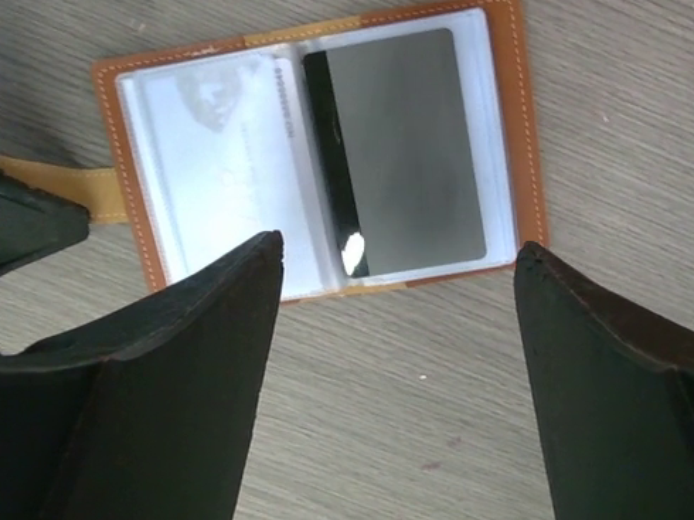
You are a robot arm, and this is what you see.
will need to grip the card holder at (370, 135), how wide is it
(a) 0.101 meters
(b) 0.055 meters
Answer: a
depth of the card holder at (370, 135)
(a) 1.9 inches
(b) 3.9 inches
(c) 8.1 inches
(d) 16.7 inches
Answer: c
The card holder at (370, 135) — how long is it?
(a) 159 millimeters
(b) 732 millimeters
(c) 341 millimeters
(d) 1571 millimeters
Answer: a
